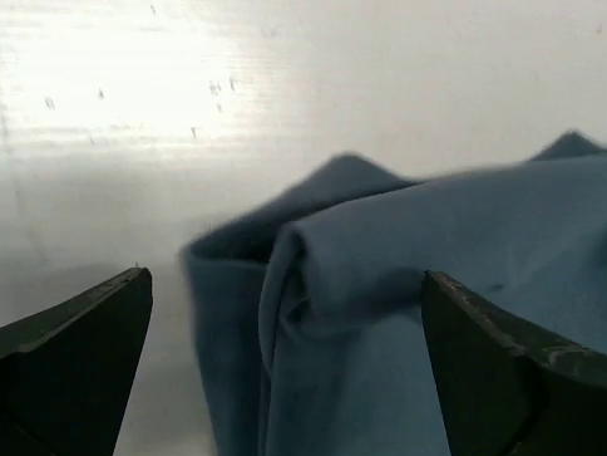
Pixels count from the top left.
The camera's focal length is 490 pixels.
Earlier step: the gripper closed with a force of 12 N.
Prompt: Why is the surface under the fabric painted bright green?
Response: The surface isn't bright green; it is a pale, whitish colour.

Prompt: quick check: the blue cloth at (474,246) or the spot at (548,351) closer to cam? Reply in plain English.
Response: The spot at (548,351) is closer to the camera.

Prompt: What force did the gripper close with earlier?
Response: The gripper closed with a force of 12 N.

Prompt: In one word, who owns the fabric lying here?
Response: Unknown

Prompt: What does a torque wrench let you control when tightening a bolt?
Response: It lets you control how much turning force is applied to the bolt.

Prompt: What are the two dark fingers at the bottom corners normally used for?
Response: They are normally used for gripping and holding objects.

